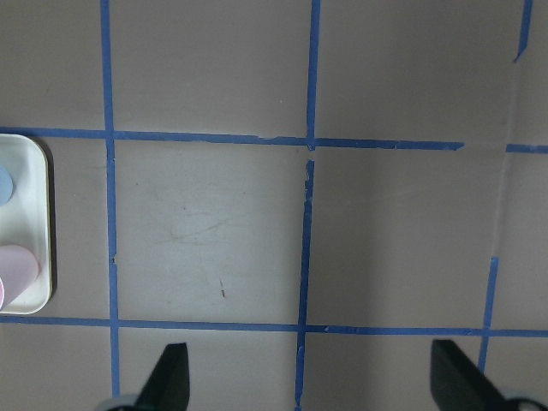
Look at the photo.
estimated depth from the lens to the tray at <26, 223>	19 in
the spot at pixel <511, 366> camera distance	21 in
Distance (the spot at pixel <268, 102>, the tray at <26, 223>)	13 in
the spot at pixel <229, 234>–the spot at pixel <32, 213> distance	9 in
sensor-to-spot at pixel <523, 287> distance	20 in
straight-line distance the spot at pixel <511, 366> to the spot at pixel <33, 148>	26 in
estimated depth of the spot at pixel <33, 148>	19 in
